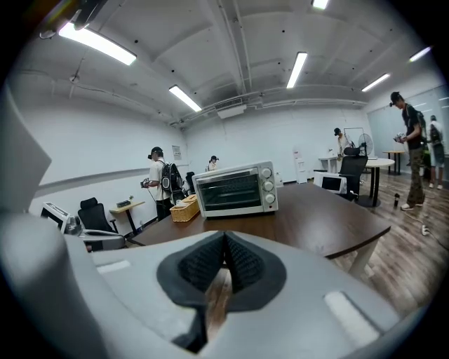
(1) Compute the depth of the toaster oven @ column 235, row 188 in camera coordinates.
Solution: 53.7 cm
(2) What length does the toaster oven @ column 235, row 188 have?
Solution: 41.4 cm
